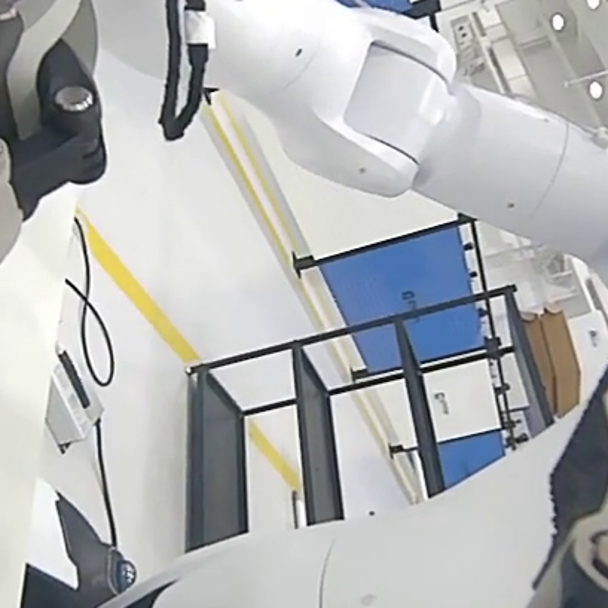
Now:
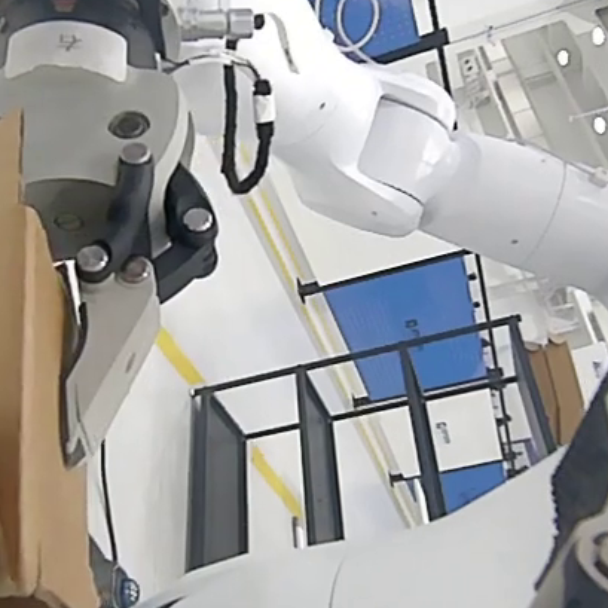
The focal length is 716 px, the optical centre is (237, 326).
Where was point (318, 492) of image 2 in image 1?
[317, 467]
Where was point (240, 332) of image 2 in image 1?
[234, 307]
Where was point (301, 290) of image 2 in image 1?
[296, 264]
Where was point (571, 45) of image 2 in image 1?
[566, 9]
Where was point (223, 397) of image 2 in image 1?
[219, 374]
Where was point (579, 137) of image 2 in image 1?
[574, 103]
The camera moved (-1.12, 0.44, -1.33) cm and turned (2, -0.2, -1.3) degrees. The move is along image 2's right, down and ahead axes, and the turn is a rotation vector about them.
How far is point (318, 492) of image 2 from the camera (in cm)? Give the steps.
Match in image 1: (317, 467)
Lens distortion: small
Corrected for the turn = (317, 467) rotated by (-2, 0.2, 1.3) degrees = (317, 495)
Shift in y = 495 - 492 = 3 px, too small to triangulate
Depth ≈ 213.1 cm
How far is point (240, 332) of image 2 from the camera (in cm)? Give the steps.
Match in image 1: (234, 307)
Lens distortion: small
Corrected for the turn = (234, 307) rotated by (-2, 0.2, 1.3) degrees = (237, 332)
Shift in x = 237 - 240 = -3 px, too small to triangulate
Depth ≈ 308.2 cm
